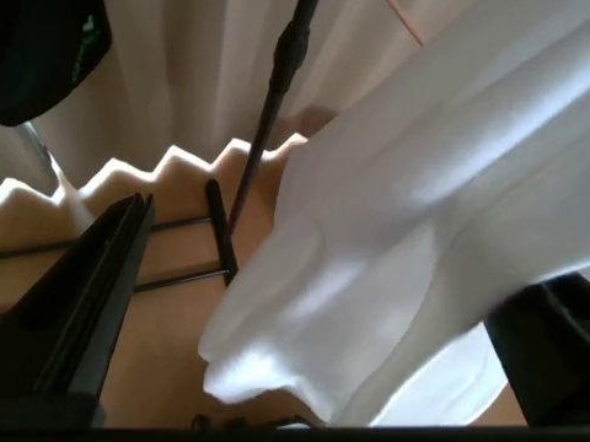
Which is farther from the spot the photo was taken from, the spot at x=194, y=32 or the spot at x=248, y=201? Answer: The spot at x=248, y=201
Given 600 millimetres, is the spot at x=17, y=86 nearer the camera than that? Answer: Yes
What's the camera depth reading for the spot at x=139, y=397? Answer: 1016 millimetres
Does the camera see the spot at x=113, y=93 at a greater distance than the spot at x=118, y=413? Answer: No
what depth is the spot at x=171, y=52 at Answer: 842 millimetres
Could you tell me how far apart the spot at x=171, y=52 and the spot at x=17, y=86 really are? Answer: 453 millimetres
